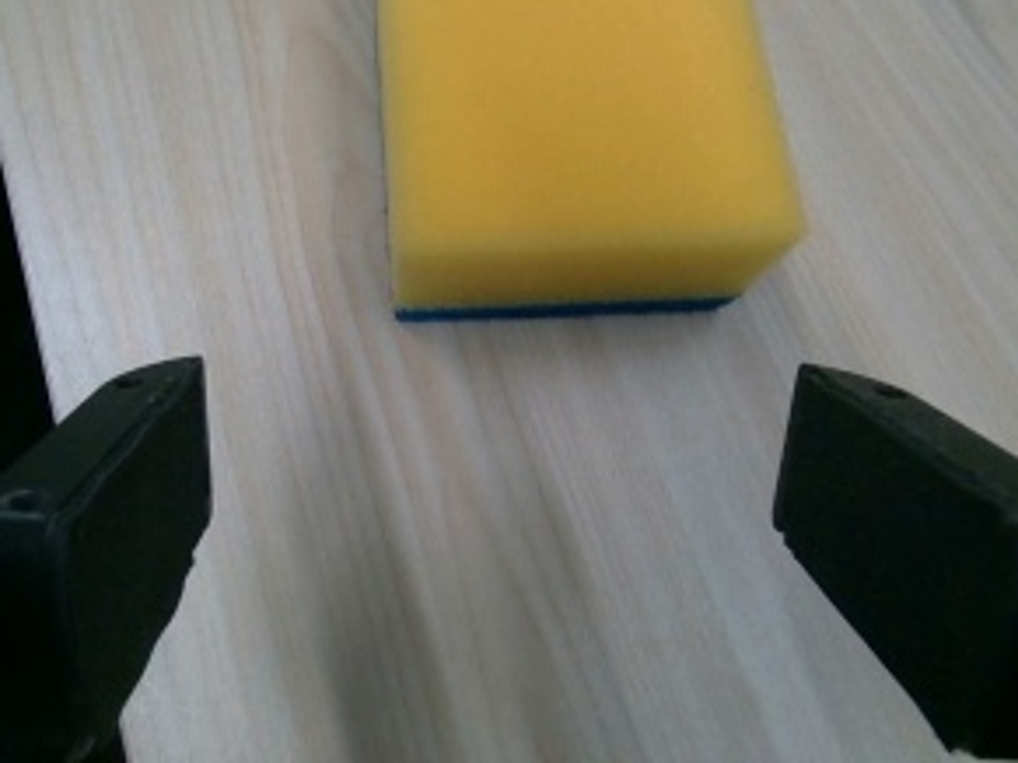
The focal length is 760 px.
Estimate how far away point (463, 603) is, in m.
0.138
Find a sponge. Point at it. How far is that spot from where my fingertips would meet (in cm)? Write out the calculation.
Where the fingertips would meet: at (478, 386), depth ≈ 11.2 cm
Sponge: at (592, 183), depth ≈ 12.7 cm
Forward = object depth − fingertip depth = 12.7 − 11.2 = 1.5 cm
Right of the fingertips ≈ 2.0 cm
Down from the fingertips ≈ -3.3 cm
Distance = √(forward² + right² + down²) = √(1.5² + 2.0² + (-3.3)²) = 4.1 cm
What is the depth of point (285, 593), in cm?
13.7
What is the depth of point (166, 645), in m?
0.134
